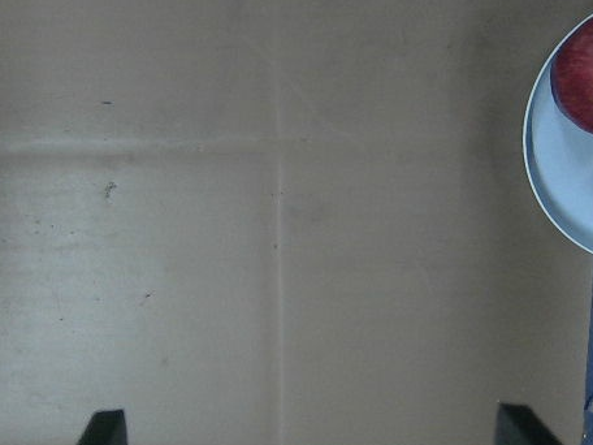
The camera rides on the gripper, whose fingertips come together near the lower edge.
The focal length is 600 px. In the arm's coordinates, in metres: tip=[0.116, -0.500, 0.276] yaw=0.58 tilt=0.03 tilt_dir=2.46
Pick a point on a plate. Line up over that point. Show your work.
Plate: pixel (554, 178)
Spot straight below the gripper: (286, 256)
Error right in the image ≈ 0.188 m
Error up in the image ≈ 0.052 m
Image right, in the arm's axes = (cos(yaw), sin(yaw)) = (cos(0.58), sin(0.58)) = (0.836, 0.548)
Image up, in the arm's axes = (-sin(yaw), cos(yaw)) = (-0.548, 0.836)
Move = error right · image right + error up · image up = 0.188 · (0.836, 0.548) + 0.052 · (-0.548, 0.836) = (0.129, 0.146) m
New position = tip + move = (0.116, -0.500) + (0.129, 0.146) = (0.245, -0.354) m
Distance to move = √(0.129² + 0.146²) = 0.195 m
Lined up before the move (within 0.02 m)? 0.195 ≥ 0.02, so no
